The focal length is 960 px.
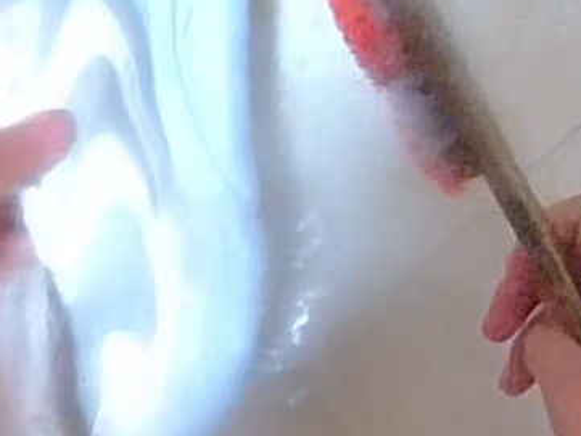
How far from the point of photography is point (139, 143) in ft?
1.165

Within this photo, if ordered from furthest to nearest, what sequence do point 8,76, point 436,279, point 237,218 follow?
point 436,279 > point 237,218 > point 8,76

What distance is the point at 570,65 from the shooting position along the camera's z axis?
46.0 cm

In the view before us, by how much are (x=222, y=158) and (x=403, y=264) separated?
0.117 m

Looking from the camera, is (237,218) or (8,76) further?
(237,218)

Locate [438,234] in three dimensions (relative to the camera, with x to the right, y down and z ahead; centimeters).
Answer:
(6.9, 0.8, 44.6)

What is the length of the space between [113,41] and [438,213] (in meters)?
0.170

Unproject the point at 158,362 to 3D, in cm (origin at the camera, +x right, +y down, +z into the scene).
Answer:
(-4.6, 5.1, 35.2)

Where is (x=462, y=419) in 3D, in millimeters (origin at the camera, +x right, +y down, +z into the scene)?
(81, 96, 450)

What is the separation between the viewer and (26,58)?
0.340m

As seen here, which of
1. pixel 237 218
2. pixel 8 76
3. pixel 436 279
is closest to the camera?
pixel 8 76

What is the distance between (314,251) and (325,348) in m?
0.047

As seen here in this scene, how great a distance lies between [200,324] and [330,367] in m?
0.124

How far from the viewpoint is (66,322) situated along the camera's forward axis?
0.347 m

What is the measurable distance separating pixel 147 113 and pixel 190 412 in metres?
0.109

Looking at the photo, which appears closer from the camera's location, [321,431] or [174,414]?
[174,414]

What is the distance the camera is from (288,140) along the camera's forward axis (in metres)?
0.460

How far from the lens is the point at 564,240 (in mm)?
338

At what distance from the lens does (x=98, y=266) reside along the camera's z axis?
0.346 metres

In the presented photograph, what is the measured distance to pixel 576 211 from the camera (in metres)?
0.340

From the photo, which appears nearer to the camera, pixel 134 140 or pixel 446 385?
pixel 134 140

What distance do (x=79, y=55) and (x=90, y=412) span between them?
12.3cm

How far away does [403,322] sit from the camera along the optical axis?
0.455 meters
